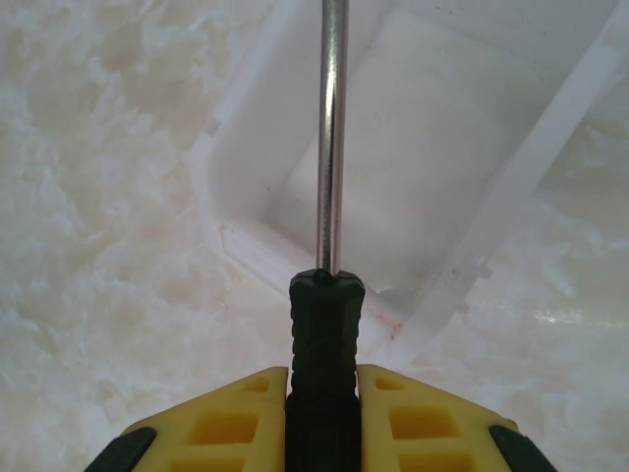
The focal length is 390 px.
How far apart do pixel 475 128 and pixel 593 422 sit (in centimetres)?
15.3

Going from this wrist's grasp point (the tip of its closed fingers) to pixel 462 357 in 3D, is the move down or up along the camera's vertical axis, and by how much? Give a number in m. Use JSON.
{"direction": "down", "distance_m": 0.025}

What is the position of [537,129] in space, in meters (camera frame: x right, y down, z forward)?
(0.071, -0.036, 0.123)

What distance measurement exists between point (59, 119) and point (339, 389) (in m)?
0.315

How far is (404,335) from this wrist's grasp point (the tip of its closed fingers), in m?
0.064

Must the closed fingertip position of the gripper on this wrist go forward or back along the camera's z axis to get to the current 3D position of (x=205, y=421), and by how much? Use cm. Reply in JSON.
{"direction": "back", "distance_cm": 2.4}

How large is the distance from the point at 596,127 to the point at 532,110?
30mm

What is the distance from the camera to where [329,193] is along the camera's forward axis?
3.25 inches

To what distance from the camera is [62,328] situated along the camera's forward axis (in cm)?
27.6

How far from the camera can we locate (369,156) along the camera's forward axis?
0.218 m

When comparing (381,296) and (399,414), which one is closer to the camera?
(399,414)

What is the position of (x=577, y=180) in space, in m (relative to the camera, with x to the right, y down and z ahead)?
(0.129, -0.029, 0.187)

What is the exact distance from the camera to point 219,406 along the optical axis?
7.1 cm

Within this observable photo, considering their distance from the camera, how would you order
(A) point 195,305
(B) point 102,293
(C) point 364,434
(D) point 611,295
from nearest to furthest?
(C) point 364,434 < (D) point 611,295 < (A) point 195,305 < (B) point 102,293

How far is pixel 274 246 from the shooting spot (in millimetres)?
190

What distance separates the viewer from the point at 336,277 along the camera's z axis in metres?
0.083

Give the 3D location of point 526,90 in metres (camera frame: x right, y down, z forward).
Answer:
(0.108, -0.076, 0.196)

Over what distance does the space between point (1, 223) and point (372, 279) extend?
29.4 centimetres

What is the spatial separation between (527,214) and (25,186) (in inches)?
13.71

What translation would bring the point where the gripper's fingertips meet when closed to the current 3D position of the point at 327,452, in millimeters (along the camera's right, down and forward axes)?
(2, 6, -18)

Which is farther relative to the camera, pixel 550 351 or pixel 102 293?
pixel 102 293

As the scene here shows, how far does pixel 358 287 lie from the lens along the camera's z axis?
8.0 centimetres

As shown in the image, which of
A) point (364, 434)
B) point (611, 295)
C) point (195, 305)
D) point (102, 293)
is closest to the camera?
point (364, 434)

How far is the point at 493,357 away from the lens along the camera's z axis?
0.193 m

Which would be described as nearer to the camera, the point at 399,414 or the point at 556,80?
the point at 399,414

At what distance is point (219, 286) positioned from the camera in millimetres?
241

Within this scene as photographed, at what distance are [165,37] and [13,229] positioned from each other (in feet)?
0.618
